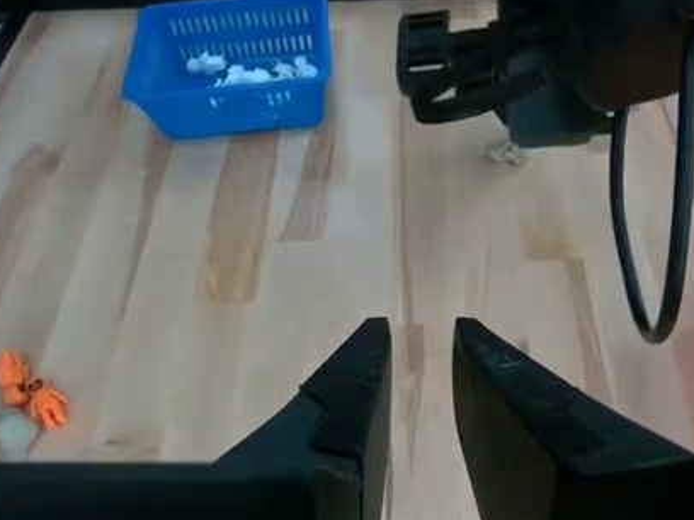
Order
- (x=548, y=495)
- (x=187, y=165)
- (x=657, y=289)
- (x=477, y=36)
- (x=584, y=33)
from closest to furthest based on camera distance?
(x=548, y=495), (x=584, y=33), (x=477, y=36), (x=657, y=289), (x=187, y=165)

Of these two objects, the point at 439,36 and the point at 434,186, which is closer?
the point at 439,36

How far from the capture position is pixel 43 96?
1.642 ft

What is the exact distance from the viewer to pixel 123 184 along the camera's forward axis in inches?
17.21

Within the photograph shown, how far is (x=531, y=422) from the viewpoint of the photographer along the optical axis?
6.7 centimetres

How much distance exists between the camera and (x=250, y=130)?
1.473 ft

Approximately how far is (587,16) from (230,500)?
0.735 ft

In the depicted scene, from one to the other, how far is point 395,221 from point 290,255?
0.256ft

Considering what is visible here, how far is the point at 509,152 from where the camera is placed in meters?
0.411

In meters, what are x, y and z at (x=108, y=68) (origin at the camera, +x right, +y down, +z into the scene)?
(-0.216, -0.174, 0.514)

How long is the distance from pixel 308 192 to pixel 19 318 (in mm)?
213

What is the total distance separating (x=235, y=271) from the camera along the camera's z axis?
386 millimetres

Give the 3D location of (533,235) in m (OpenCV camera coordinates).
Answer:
(0.129, -0.017, 0.379)

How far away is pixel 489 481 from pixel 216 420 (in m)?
0.274

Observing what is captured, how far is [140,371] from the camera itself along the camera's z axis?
35.4 cm

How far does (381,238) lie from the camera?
390mm

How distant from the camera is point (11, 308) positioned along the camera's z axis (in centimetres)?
38.7

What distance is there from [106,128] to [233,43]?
129 millimetres

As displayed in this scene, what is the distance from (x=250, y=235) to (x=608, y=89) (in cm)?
25.6

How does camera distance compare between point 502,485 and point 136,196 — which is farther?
point 136,196

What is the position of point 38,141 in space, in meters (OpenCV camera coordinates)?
(-0.254, -0.098, 0.471)

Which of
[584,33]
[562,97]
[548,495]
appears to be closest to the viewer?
[548,495]

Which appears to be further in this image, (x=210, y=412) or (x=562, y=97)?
(x=210, y=412)
